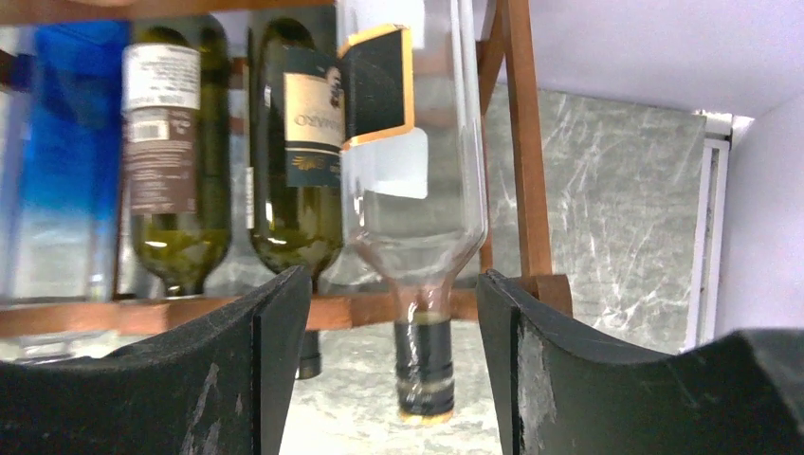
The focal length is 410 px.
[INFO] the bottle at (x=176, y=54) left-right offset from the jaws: Left: 16.7cm.
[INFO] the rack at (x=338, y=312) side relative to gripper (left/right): Left.
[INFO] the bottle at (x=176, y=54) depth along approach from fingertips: 20.8cm.
